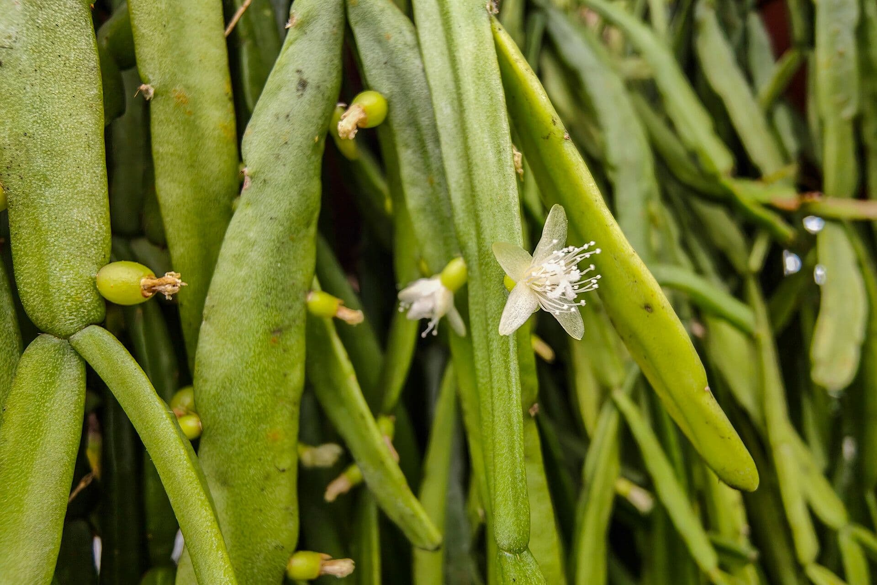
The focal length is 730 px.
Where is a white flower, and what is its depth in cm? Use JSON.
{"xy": [547, 277], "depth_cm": 8.7}
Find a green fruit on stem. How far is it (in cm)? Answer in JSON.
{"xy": [134, 282], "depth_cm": 8.4}
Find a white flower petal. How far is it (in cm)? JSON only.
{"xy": [552, 234], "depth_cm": 8.9}
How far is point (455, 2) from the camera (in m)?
0.095
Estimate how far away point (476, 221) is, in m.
0.091
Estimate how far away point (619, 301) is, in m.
0.091
